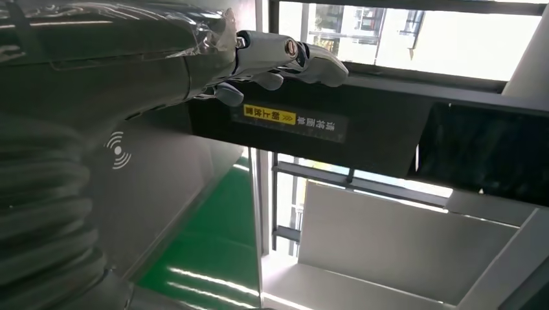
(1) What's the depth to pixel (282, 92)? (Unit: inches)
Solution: ~17.0 inches
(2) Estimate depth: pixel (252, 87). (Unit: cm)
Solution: ~44.4 centimeters
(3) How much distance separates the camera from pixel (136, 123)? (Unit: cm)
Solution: ~41.0 centimeters
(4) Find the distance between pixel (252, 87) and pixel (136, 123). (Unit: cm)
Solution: ~18.2 centimeters
